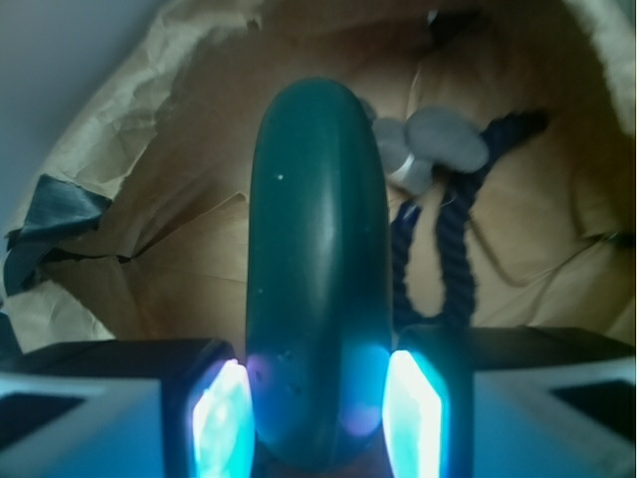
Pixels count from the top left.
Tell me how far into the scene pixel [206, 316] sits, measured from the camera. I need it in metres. 0.206
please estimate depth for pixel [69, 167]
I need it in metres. 0.103
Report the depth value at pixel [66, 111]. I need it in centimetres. 22.0
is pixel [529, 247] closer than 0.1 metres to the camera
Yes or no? No
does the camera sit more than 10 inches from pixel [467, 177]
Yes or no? No
